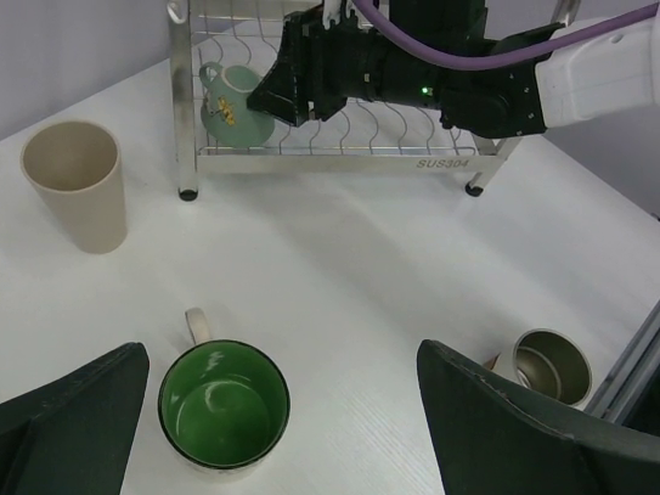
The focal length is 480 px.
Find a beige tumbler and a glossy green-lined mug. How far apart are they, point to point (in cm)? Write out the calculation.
Beige tumbler: at (69, 161), depth ≈ 47.6 cm
Glossy green-lined mug: at (224, 401), depth ≈ 46.7 cm
Gap in the image plane ≈ 28.7 cm
Depth gap = 47.6 - 46.7 = 0.9 cm
Total distance = sqrt(gap in the image plane^2 + depth gap^2) = sqrt(28.7^2 + 0.9^2) = 28.7 cm
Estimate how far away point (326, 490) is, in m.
0.449
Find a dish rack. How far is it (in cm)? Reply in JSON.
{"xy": [377, 139], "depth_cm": 63.6}
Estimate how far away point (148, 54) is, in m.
0.665
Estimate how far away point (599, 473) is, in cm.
6.3
